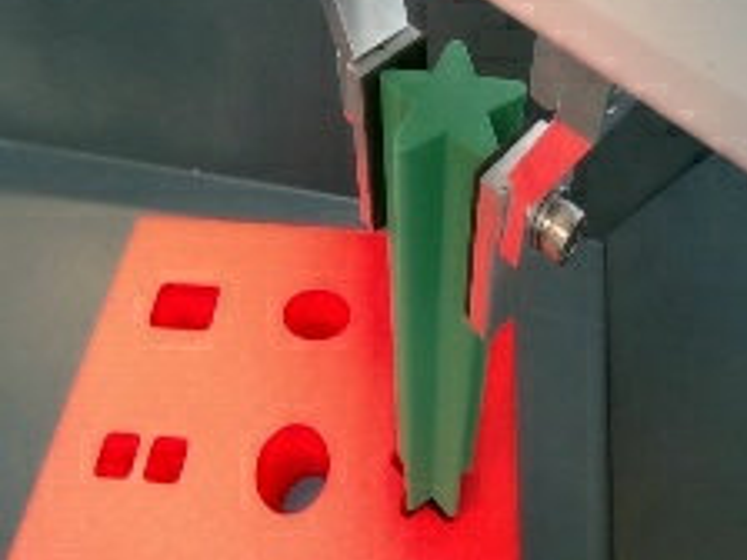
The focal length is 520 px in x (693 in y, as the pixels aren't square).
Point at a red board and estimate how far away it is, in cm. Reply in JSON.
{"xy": [228, 365], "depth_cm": 27.4}
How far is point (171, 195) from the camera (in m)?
0.394
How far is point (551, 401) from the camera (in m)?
0.322
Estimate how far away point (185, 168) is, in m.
0.404
